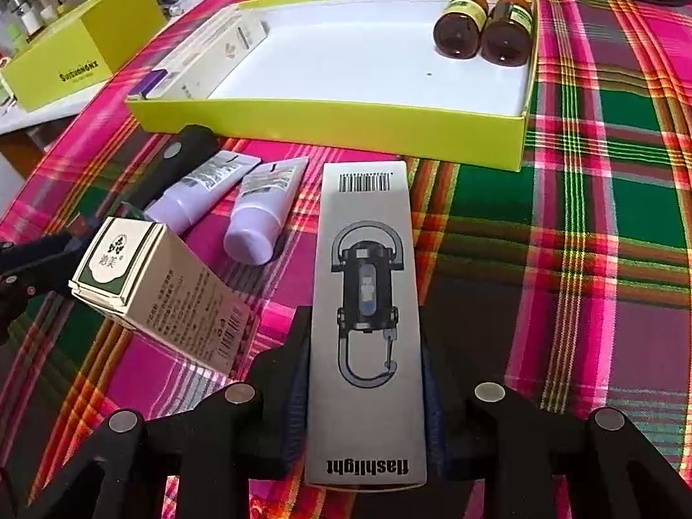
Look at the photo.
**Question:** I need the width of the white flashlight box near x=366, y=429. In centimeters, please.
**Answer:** About 2.9 centimeters across.

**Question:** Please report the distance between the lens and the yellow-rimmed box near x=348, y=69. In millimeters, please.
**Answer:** It's roughly 259 millimeters from the lens.

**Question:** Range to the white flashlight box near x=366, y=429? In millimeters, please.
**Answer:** The depth is 88 millimeters.

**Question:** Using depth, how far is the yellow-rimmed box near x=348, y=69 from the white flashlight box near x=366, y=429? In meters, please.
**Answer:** Around 0.229 meters.

